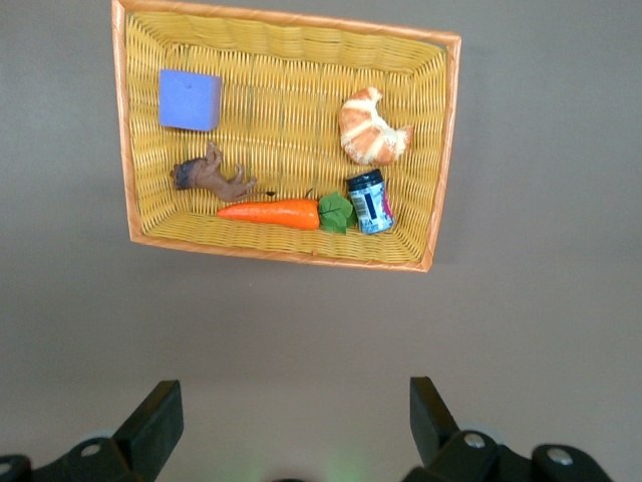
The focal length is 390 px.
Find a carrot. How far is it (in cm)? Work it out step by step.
Position in the image: (295, 213)
Edges: (217, 214), (318, 214)
Span in the image = 318 − 217 = 101 px
Actual span ≈ 14.0 cm
Depth = focal length × actual span / span in the image = 390 × 14.0 / 101 = 54.1 cm
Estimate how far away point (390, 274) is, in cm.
57.2
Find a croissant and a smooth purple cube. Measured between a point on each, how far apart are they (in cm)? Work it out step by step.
Croissant: pixel (371, 143), depth ≈ 48.0 cm
Smooth purple cube: pixel (191, 95), depth ≈ 44.7 cm
Offset across the image ≈ 21.8 cm
Depth offset = 48.0 − 44.7 = 3.3 cm
Total distance = √(offset across the image² + depth offset²) = √(21.8² + 3.3²) = 22.0 cm
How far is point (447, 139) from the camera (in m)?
0.463
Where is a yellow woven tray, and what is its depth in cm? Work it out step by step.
Position in the image: (288, 67)
Edges: (120, 120), (450, 153)
Span in the image = √((450 − 120)² + (153 − 120)²) = 332 px
Actual span ≈ 39.3 cm
Depth = focal length × actual span / span in the image = 390 × 39.3 / 332 = 46.2 cm
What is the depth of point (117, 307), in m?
0.588
